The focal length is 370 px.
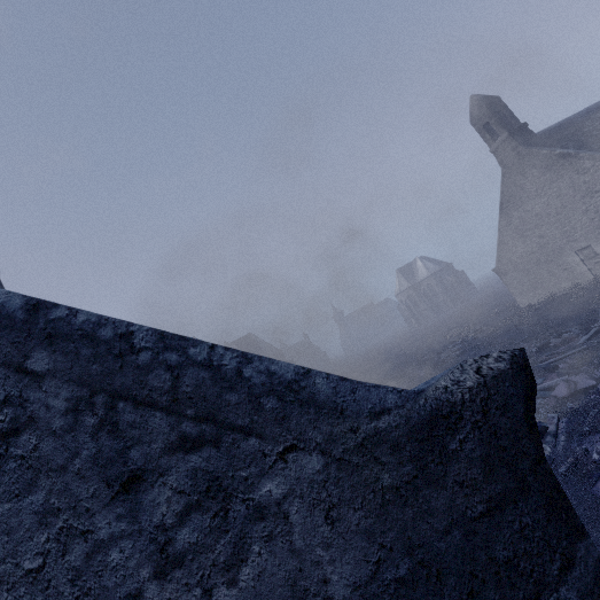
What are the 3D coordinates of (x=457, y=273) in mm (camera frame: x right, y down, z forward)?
(31419, -5428, 76593)

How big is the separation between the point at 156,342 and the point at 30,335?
21.5 inches

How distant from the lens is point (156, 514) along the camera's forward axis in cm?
138

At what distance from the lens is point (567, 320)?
55.7ft

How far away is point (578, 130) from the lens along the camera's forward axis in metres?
21.4

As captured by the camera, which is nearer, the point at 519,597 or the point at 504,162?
the point at 519,597

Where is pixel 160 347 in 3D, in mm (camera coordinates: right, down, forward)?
(-617, 205, 1573)

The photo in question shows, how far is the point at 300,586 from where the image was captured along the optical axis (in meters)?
1.35

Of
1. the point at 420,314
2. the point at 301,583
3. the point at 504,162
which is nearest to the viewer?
the point at 301,583

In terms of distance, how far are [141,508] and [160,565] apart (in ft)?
0.67

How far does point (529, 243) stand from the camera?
24.4 metres

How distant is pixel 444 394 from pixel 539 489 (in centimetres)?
46

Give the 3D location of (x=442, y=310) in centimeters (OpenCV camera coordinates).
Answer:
(2706, 191, 7306)

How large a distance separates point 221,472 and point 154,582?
44 centimetres

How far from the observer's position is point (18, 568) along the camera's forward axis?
1.33 m

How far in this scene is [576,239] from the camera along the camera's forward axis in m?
21.5

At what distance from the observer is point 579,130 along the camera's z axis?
21.3 m

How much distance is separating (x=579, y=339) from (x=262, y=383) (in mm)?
14755

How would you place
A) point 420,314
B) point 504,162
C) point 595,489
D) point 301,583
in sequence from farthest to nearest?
point 420,314 → point 504,162 → point 595,489 → point 301,583

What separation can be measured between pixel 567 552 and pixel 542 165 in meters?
24.5

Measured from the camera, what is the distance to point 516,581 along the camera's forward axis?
138 cm

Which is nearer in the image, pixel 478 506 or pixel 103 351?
pixel 478 506

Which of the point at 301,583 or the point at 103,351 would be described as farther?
the point at 103,351
